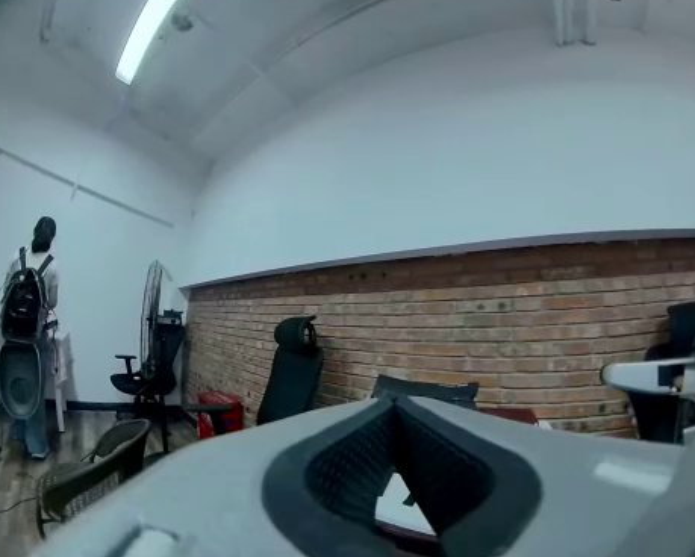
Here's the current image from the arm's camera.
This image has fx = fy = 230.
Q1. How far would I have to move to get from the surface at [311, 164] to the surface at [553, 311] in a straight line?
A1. 155.5 cm

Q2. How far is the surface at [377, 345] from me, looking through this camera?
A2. 101.7 cm

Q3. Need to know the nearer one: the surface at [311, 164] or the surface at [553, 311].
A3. the surface at [553, 311]

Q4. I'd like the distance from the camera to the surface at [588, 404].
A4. 45.9 cm

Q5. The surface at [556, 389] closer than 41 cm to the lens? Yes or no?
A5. no

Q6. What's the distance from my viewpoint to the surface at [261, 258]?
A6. 148.8 cm

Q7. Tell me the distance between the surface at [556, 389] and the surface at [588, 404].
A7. 14.2 cm

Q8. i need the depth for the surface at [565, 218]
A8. 55.9 cm

